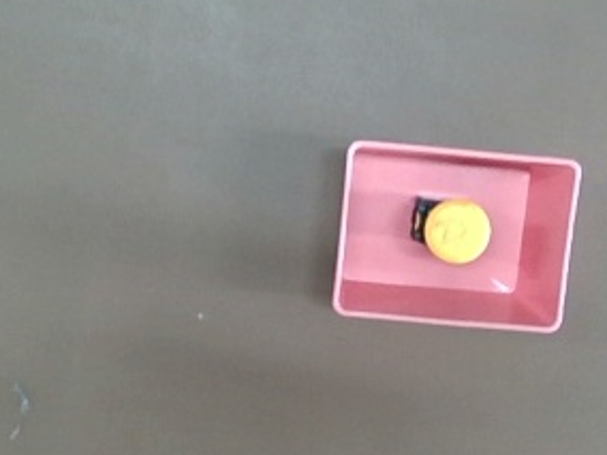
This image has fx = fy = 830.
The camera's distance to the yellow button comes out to 19.7 inches.
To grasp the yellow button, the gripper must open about 1.7 inches.
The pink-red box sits 21.8 inches from the camera.
